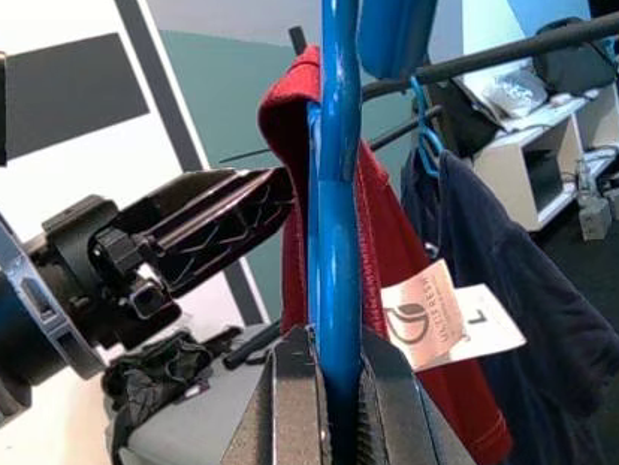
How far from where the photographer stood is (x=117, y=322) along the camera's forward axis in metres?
0.217

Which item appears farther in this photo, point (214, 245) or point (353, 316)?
point (214, 245)

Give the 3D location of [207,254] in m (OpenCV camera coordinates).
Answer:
(-0.038, 0.008, 0.216)

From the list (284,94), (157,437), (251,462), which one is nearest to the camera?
(251,462)

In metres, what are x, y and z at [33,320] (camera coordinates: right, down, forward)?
(-0.098, 0.031, 0.207)

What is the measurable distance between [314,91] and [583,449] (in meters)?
0.688

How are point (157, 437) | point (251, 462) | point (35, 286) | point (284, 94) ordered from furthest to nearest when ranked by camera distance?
point (157, 437)
point (35, 286)
point (284, 94)
point (251, 462)

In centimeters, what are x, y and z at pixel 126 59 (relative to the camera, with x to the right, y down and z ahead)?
(-37.9, -35.7, 123.0)

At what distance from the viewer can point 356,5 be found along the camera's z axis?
3.72 inches

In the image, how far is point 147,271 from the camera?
21.1 cm

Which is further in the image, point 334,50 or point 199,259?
point 199,259

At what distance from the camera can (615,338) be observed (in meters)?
0.583

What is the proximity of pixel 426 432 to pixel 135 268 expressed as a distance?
0.153 m

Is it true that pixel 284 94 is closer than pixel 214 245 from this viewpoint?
Yes

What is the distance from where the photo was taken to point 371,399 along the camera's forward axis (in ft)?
0.272

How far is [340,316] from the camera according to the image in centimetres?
9.2

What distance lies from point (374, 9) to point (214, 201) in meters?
0.143

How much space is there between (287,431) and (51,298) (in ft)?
0.511

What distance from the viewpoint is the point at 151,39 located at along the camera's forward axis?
1272mm

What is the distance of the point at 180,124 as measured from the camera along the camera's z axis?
4.276 feet

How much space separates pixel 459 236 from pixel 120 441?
720 mm

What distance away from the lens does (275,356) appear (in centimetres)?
8.9

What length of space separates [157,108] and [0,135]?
111.9cm
